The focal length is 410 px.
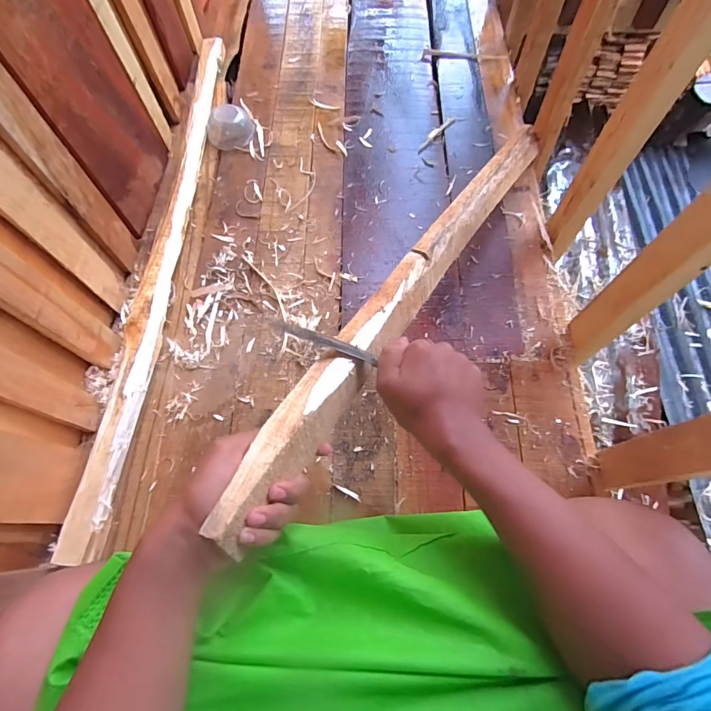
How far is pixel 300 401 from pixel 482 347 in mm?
365

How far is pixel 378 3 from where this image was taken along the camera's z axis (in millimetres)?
996

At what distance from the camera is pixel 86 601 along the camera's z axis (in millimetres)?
307

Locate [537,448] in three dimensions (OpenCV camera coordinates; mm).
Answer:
(253, 129, 566)

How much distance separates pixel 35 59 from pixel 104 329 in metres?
0.33

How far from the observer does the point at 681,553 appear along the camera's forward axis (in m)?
0.35

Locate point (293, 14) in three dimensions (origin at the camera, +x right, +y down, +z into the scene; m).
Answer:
(-0.148, -0.813, 0.966)

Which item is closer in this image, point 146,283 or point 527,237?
point 146,283

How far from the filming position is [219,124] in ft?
2.63

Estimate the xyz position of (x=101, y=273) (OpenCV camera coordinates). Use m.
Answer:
(-0.372, -0.121, 0.595)

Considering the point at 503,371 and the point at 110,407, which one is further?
the point at 503,371

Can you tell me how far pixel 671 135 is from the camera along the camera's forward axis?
4.293ft

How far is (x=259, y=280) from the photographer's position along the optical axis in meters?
0.67

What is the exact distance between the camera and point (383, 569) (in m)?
0.34

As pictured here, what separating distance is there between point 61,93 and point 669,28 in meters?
0.72

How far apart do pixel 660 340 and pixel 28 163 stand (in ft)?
4.71

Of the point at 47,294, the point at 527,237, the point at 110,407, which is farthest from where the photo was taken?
the point at 527,237

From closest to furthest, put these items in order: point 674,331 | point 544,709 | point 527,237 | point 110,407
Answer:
1. point 544,709
2. point 110,407
3. point 527,237
4. point 674,331

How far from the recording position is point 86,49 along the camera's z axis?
567mm

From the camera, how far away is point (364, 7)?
3.213 feet

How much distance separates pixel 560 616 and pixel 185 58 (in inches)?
44.62

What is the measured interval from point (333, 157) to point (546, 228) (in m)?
0.41

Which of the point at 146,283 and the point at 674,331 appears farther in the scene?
the point at 674,331
